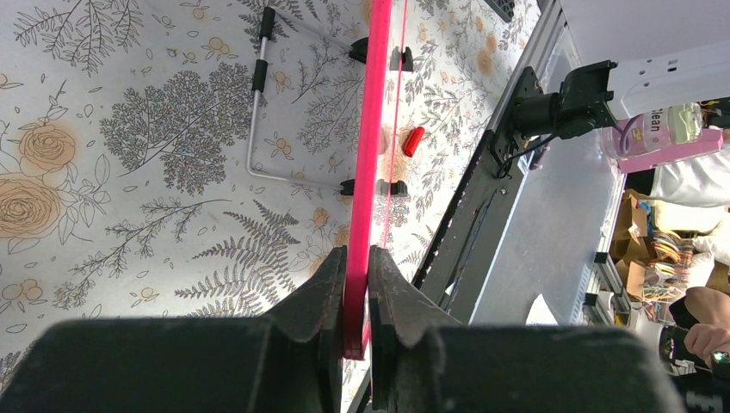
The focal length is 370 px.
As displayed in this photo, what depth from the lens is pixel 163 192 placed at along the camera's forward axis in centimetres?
27.6

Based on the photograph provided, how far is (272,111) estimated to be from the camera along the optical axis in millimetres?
333

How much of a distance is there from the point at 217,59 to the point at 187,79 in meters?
0.031

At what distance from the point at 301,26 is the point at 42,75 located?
0.207 metres

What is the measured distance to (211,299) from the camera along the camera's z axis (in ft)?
0.983

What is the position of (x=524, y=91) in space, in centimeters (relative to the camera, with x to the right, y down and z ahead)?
(26.7, -20.1, 62.2)

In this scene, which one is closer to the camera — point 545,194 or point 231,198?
point 231,198

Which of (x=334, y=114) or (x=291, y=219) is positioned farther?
(x=334, y=114)

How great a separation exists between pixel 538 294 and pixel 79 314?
26.54 inches

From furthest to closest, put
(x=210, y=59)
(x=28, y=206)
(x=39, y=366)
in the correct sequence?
1. (x=210, y=59)
2. (x=28, y=206)
3. (x=39, y=366)

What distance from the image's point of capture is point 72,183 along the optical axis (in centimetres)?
24.1

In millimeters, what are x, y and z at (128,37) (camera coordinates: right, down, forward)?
(-169, -123, 260)

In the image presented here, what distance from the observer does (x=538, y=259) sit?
67.8 cm

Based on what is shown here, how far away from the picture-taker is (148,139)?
26.9 cm

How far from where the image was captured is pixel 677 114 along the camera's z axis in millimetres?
787

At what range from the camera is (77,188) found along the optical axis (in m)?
0.243

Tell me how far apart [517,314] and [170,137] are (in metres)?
0.584
